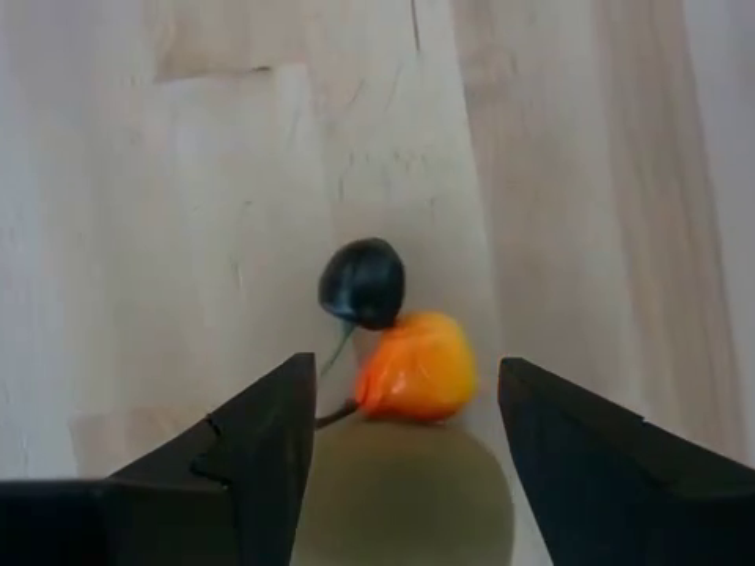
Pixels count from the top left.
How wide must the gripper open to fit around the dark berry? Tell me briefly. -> Around 2.4 centimetres across.
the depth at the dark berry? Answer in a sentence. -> It's 13.5 centimetres away.
